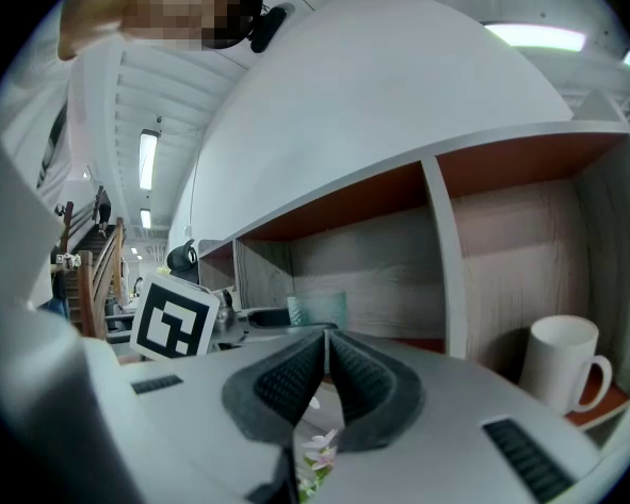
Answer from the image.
nearer item, point <219, 124> vs point <373, 266> - Point <373, 266>.
point <459, 198> observed depth - 17.5cm.
camera-to-point <382, 163> distance - 12.1cm.
nearer of point <449, 252> and point <393, 218> - Point <449, 252>.
point <364, 285> z-depth - 26.9cm.
